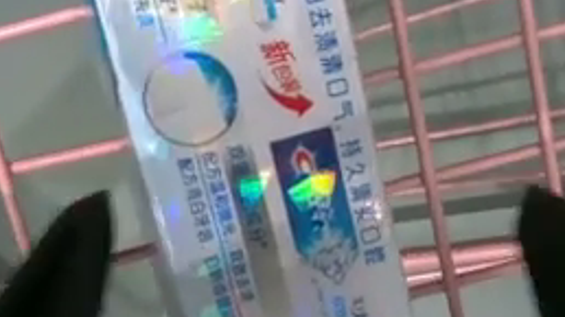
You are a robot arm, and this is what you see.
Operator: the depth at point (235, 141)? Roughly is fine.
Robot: 100mm from the camera.
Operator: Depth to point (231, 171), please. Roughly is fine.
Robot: About 100mm from the camera.
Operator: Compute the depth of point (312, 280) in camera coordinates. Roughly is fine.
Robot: Approximately 104mm.
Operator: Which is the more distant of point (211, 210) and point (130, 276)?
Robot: Point (130, 276) is the farther one.
